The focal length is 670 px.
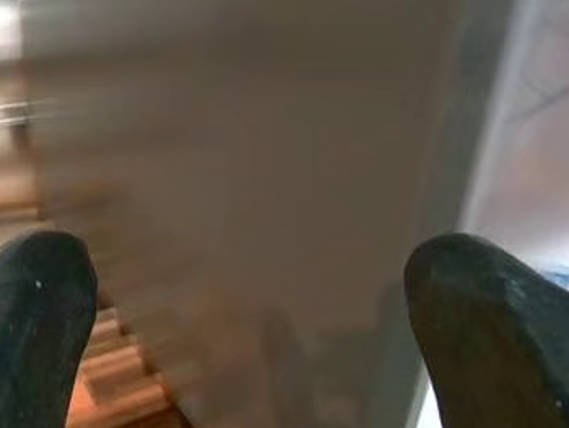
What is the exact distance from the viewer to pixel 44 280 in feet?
0.251

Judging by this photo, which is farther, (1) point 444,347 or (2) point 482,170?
(2) point 482,170

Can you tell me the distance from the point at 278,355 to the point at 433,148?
0.426 feet

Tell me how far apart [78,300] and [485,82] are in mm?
125

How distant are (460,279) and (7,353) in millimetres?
56

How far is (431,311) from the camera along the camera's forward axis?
0.096 m

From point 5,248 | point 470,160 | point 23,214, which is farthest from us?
point 23,214

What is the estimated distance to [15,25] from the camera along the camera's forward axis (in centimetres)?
51.6

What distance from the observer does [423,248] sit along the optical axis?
3.97 inches

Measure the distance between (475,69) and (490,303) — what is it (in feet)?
0.355

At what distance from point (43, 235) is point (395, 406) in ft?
0.579

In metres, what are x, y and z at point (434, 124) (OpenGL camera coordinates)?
(0.041, 0.024, -0.187)

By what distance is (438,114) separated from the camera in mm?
185

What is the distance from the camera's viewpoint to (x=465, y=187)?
189 millimetres

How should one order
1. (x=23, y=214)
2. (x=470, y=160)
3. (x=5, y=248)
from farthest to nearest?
(x=23, y=214), (x=470, y=160), (x=5, y=248)

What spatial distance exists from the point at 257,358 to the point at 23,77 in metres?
0.346

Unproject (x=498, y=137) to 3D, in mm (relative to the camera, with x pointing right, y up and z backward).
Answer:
(56, 20, -183)

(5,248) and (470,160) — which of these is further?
(470,160)

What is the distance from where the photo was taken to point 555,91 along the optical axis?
56.2cm

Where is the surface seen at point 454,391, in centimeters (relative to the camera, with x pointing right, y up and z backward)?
(2.2, -2.3, -9.1)

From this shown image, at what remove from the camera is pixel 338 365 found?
0.251 meters

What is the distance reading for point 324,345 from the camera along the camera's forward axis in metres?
0.256
